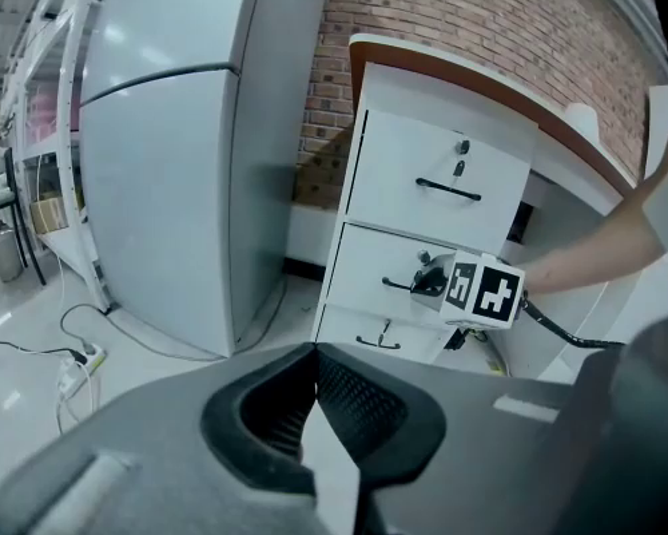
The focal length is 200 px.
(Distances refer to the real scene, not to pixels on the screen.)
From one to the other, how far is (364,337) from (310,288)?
47.0 cm

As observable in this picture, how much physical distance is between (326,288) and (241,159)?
0.308m

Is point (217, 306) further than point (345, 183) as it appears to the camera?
Yes

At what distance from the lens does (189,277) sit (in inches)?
14.60

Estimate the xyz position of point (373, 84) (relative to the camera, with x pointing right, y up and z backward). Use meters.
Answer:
(0.067, 0.277, -0.238)

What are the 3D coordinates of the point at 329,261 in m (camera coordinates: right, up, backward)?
(-0.009, 0.012, -0.393)

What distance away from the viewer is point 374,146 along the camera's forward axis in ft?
0.901

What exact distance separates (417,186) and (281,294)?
2.308 ft

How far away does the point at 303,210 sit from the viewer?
868 mm

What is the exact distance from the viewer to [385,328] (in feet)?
1.560

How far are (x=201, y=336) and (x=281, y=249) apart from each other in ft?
1.597

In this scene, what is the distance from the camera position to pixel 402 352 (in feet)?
1.699

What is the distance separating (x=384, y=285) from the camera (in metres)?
0.401

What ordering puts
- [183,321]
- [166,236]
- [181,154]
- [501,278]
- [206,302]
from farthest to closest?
[183,321]
[206,302]
[166,236]
[181,154]
[501,278]

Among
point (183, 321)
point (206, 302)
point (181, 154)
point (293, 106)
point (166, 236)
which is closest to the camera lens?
point (181, 154)

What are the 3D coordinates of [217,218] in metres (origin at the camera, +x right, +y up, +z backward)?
(-0.200, 0.081, -0.304)

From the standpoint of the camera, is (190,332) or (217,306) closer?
(217,306)

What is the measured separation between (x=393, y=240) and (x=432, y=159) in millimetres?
149

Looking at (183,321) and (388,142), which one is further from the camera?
(183,321)

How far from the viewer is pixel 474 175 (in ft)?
0.913

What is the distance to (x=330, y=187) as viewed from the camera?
0.838m

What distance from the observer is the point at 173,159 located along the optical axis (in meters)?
0.251

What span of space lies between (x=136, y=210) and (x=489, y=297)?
614 mm
